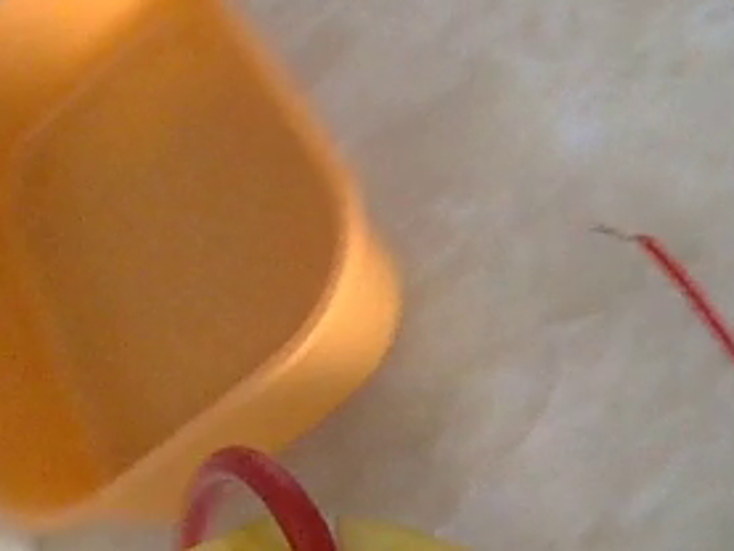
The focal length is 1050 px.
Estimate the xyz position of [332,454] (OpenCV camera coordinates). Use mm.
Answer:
(-12, 61, 365)

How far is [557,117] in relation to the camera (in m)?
0.375

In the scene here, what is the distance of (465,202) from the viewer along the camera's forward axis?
37.9cm

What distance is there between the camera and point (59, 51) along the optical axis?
47.1 cm

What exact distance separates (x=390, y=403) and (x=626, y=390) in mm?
80

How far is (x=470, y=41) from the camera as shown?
40.5 centimetres

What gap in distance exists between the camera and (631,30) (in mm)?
376

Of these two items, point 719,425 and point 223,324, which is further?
point 223,324

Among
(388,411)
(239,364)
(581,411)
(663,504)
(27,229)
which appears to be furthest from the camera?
(27,229)

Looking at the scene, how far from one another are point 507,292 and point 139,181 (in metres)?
0.179

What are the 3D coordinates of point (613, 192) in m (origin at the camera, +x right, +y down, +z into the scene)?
(0.083, -0.029, 0.355)

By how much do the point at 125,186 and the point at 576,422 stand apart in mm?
225

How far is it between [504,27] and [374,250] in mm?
117

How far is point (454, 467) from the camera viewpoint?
344mm

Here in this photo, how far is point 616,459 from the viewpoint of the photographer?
323mm

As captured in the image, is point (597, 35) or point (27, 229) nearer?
point (597, 35)

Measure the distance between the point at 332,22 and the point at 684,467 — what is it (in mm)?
234

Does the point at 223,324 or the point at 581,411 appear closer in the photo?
the point at 581,411

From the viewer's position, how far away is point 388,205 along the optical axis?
0.393 meters

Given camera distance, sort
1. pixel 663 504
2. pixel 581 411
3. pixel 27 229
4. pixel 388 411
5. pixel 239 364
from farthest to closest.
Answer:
pixel 27 229
pixel 239 364
pixel 388 411
pixel 581 411
pixel 663 504

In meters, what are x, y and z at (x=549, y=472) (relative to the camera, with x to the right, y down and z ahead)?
(0.056, 0.060, 0.330)

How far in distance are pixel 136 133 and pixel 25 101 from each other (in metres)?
0.062

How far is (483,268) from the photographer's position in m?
0.366
